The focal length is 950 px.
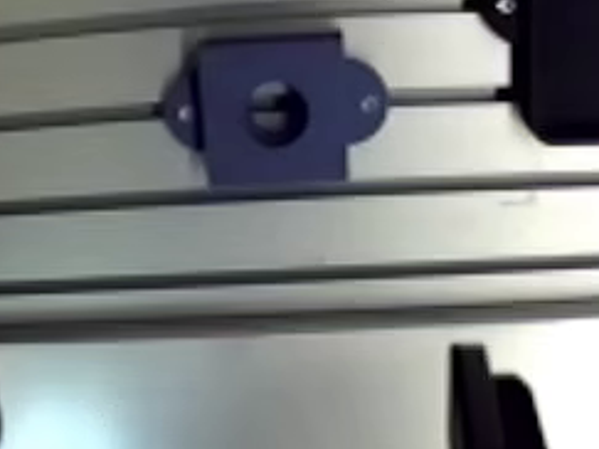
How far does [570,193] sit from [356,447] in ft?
0.654

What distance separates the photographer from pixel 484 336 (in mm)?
538

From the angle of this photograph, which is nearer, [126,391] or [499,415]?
[499,415]

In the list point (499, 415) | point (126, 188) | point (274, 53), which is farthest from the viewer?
point (126, 188)

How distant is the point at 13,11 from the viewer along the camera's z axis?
493 millimetres

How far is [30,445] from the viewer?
571 millimetres

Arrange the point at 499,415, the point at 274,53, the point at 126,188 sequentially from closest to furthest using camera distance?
the point at 499,415
the point at 274,53
the point at 126,188

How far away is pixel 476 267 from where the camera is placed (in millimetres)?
538

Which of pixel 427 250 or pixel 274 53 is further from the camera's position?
pixel 427 250

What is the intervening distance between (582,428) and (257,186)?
24.8 centimetres

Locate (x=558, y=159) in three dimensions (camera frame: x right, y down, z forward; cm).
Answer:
(14.3, -3.7, 51.1)

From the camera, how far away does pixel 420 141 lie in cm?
51.2

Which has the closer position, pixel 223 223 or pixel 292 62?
pixel 292 62

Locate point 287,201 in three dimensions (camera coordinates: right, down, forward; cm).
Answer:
(-0.7, -1.3, 52.6)

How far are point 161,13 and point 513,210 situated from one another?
0.223 meters

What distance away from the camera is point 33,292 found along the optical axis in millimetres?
550

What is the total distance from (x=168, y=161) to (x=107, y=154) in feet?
0.116

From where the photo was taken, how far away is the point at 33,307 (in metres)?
0.551

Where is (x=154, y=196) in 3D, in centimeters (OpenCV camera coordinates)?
(-8.2, -1.6, 53.2)

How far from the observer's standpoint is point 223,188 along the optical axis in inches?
20.75

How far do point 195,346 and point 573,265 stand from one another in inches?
8.85

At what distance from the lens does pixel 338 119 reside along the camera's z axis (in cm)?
48.3

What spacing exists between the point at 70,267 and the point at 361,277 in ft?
0.557
